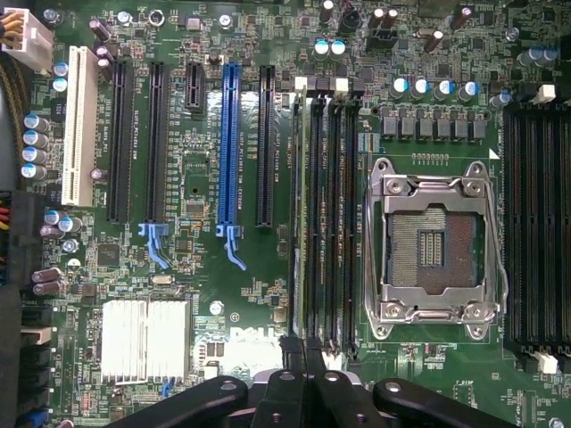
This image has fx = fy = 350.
Query: Depth to the spot at <318, 47>, please.
[A] 114 mm
[B] 65 mm
[C] 199 mm
Result: C
Query: From this vantage point, how far off is the motherboard at <224, 302>?
[A] 199 mm
[B] 371 mm
Result: A
Query: Estimate depth: the spot at <406, 221>.
[A] 600 mm
[B] 347 mm
[C] 201 mm
[D] 1036 mm
Result: C
Query: Depth to the spot at <508, 274>, please.
[A] 202 mm
[B] 126 mm
Result: A
Query: How far off is the spot at <451, 188> from whoever took this picture?
[A] 43 mm
[B] 93 mm
[C] 200 mm
Result: C
Query: I'd like the distance from the camera to the spot at <216, 333>.
[A] 328 mm
[B] 198 mm
Result: B
Query: From this vantage point, how far off is the spot at <411, 129>?
[A] 808 mm
[B] 1616 mm
[C] 404 mm
[D] 202 mm
Result: D
